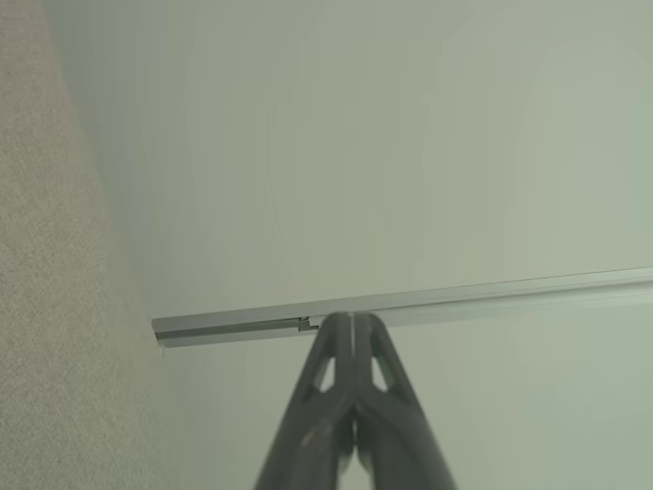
From the camera, how far is point [263, 244]? Tell me briefly. -> 74.2 cm from the camera.
What distance is point [49, 370] from the camera at? Tell me briefly. -> About 27.1 cm from the camera.
Of the two, point [244, 38] and point [555, 281], which is closest to the camera? Tell me briefly. -> Point [244, 38] is closer.
For this image, determine the depth of point [611, 90]. Tell me briefly. -> About 66.3 cm from the camera.
Depth of point [265, 39] from the viewer? Tell me briefly. -> Close to 63.2 cm.
Looking at this photo, what's the depth of point [275, 4]? Tell me briefly. -> Roughly 61.7 cm from the viewpoint.
